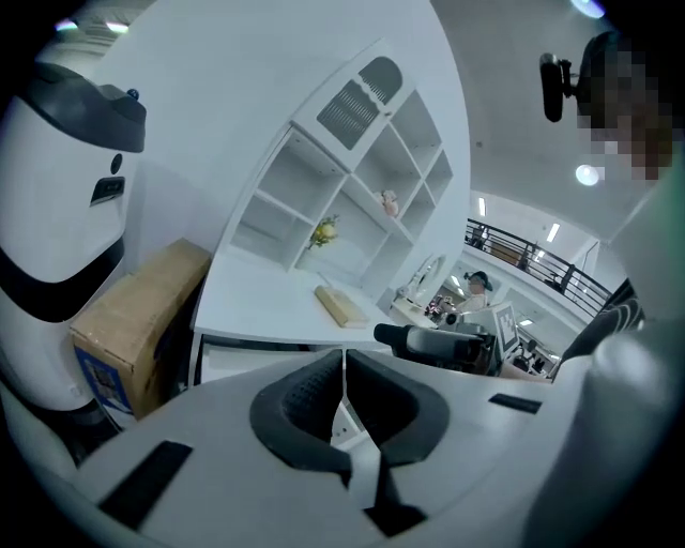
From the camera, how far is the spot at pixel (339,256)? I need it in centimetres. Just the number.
112.9
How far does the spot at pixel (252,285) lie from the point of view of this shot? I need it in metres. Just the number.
0.466
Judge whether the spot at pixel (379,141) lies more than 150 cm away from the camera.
No
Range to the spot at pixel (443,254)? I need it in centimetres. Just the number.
198.2
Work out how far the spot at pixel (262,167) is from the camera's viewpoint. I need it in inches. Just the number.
18.2
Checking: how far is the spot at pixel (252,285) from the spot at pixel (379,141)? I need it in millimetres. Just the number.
952
